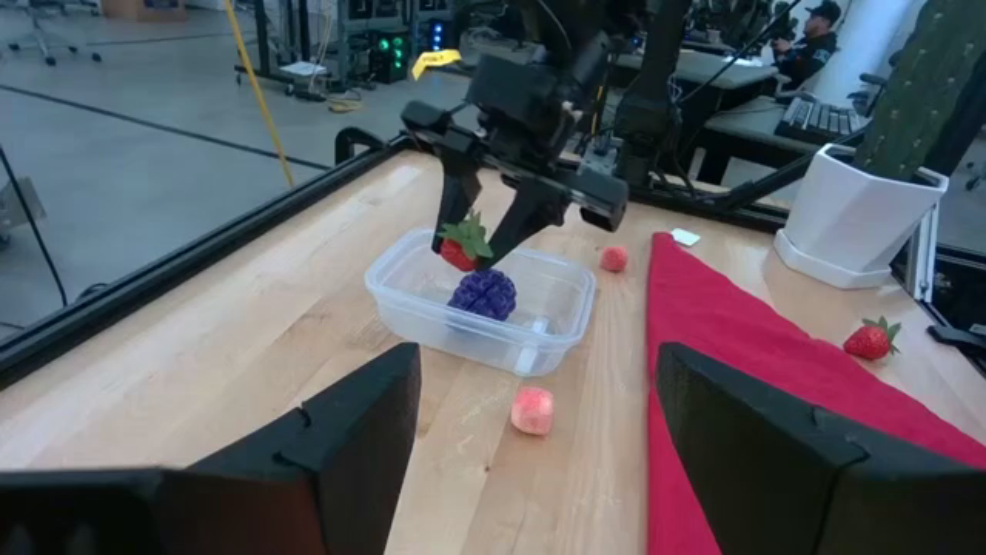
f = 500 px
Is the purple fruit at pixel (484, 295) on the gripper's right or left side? Left.
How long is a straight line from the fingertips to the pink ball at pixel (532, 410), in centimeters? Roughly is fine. Around 23 cm.
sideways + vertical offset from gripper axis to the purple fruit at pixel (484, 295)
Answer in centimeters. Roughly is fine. Left 2 cm and down 9 cm.
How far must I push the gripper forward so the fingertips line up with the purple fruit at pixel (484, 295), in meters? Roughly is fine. Around 0.28 m.
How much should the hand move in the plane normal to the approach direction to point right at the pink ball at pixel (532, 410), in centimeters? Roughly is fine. Right 1 cm and down 13 cm.
